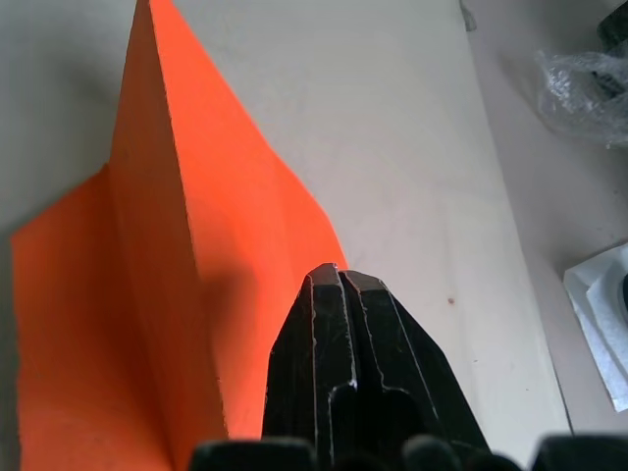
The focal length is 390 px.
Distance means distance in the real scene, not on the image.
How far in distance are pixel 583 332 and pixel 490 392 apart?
9.1 centimetres

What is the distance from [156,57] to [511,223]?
20.3 cm

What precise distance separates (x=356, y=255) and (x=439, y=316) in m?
0.048

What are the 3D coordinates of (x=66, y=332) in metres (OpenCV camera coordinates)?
(-0.067, 0.027, 0.102)

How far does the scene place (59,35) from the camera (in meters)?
0.134

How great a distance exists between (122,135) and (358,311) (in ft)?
0.296

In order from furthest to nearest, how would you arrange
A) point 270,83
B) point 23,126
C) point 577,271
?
1. point 577,271
2. point 270,83
3. point 23,126

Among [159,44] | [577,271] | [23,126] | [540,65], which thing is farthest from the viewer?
[540,65]

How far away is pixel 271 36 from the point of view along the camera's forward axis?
18.3 cm

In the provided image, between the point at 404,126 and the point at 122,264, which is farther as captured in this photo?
the point at 404,126

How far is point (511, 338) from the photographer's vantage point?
18.8cm

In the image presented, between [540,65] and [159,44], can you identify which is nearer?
[159,44]

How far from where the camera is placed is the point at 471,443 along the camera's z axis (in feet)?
0.175

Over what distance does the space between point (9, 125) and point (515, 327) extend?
22.4 centimetres

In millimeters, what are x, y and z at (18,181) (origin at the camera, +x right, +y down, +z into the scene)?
(-87, -15, 111)

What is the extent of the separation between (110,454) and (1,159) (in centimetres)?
8.9

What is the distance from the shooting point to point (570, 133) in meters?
0.290

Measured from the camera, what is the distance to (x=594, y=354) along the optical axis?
0.213 metres

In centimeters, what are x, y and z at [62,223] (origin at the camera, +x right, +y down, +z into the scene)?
(-7.5, -0.3, 11.2)

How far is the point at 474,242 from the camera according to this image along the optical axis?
7.93 inches

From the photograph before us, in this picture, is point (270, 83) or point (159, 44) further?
point (270, 83)

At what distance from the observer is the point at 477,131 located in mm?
240

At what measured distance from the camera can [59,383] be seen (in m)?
0.098
